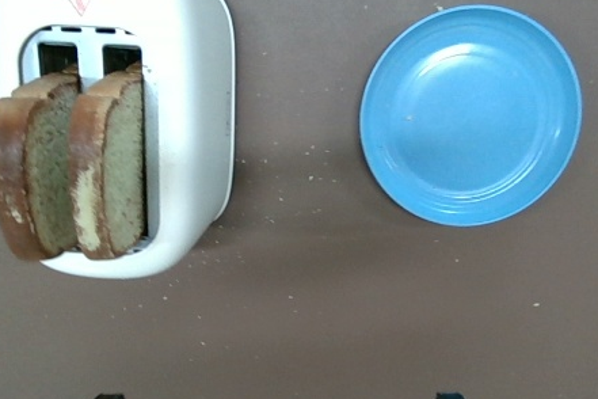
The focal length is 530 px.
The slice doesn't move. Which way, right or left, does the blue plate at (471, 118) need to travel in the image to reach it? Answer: Left
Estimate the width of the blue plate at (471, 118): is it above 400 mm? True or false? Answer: False
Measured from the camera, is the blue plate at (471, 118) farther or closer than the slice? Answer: Farther
